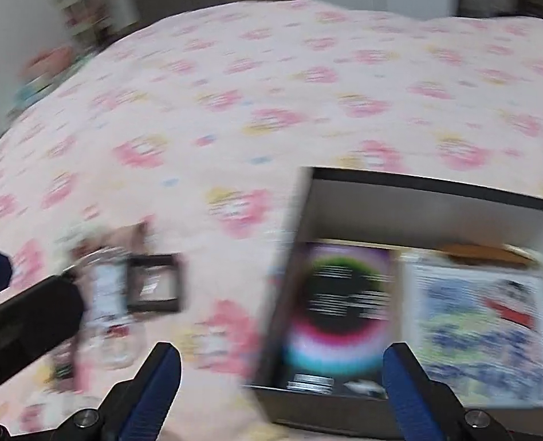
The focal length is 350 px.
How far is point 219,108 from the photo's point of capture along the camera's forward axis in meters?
0.660

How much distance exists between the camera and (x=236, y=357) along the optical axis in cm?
33.2

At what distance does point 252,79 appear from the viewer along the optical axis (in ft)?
2.391

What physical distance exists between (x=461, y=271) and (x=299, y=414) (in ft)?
0.734

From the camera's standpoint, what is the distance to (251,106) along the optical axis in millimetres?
645

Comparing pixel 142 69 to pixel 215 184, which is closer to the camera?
pixel 215 184

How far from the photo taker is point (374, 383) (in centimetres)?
26.5

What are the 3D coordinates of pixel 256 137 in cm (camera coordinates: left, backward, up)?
(2.5, -57.2, 13.7)

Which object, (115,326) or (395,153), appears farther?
(395,153)

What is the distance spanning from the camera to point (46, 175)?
1.884 ft

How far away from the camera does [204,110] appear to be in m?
0.660

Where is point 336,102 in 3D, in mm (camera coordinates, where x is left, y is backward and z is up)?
(-119, -625, 222)

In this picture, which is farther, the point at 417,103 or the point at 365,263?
the point at 417,103

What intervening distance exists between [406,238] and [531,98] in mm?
552

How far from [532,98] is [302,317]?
71.5cm

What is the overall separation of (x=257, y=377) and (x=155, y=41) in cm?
109.2

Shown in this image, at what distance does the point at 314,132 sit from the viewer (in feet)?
1.852

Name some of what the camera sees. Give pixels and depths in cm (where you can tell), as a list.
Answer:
- coloured ring (343,304)
- dark open box (429,184): 34.4 cm
- cartoon picture card (480,327): 28.4 cm
